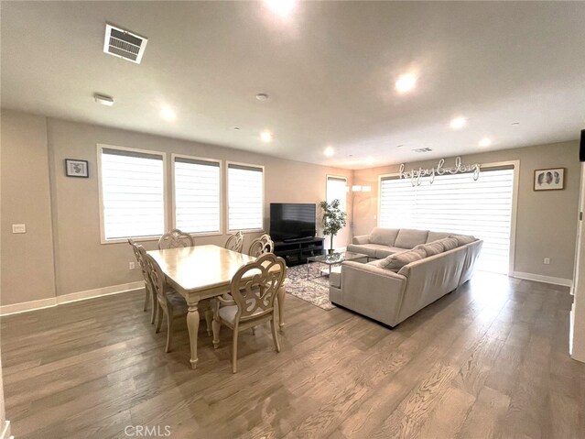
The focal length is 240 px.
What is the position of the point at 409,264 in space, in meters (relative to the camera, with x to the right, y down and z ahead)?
(1.36, 0.52, 2.72)

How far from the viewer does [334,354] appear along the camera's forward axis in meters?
2.29

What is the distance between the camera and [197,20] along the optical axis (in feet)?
5.01

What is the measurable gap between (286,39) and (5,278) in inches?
172

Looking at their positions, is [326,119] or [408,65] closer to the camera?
[408,65]

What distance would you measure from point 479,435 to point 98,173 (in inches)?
199

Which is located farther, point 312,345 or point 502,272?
point 502,272

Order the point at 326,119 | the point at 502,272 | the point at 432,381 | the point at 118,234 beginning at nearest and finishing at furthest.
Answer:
the point at 432,381, the point at 326,119, the point at 118,234, the point at 502,272

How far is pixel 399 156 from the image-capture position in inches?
219

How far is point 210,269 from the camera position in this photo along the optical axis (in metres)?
2.51

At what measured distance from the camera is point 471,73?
6.83ft

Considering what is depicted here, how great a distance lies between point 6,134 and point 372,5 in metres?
4.33

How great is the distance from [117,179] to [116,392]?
3.12 metres

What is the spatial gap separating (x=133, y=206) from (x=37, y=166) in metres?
1.19

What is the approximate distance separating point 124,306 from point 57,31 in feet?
10.1

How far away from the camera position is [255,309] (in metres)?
2.17

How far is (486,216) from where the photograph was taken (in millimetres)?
5159

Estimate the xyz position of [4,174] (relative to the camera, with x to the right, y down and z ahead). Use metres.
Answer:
(-3.62, -0.56, 2.97)

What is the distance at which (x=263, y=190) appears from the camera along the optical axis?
5.48 meters

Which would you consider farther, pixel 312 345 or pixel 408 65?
pixel 312 345

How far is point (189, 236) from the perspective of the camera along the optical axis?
4.07 meters

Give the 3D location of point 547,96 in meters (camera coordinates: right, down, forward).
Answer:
(2.73, -1.31, 2.51)

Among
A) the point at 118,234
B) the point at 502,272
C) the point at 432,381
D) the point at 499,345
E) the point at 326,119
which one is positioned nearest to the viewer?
the point at 432,381
